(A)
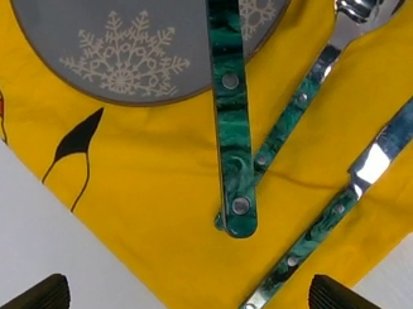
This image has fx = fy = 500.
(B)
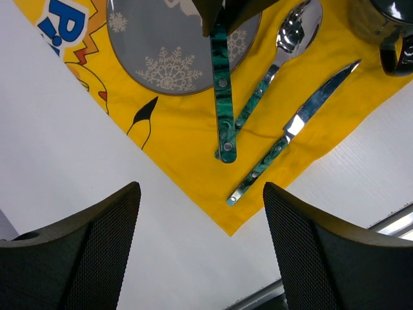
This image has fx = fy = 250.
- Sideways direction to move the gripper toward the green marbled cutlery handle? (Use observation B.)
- Right.
